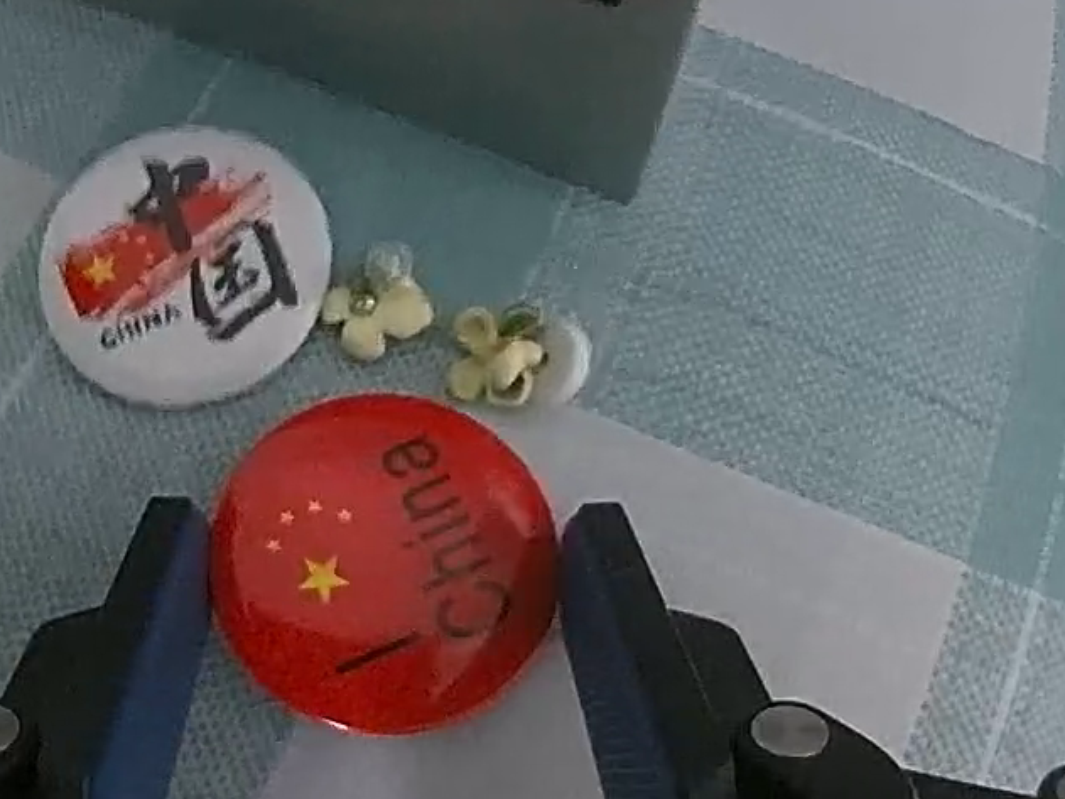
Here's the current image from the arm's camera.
Q1. Across the image, toward the red round badge located at x=385, y=548, which way does the white badge located at x=189, y=257 need to go? Left or right?
A1. right

Q2. Robot gripper fingers open to 2 centimeters: is the white badge located at x=189, y=257 narrow enough to fit between them? Reply YES or NO.
A2. NO

Q3. The white badge located at x=189, y=257 stays where it is. Does the red round badge located at x=385, y=548 need to move up or down in the image to get there?
A3. up

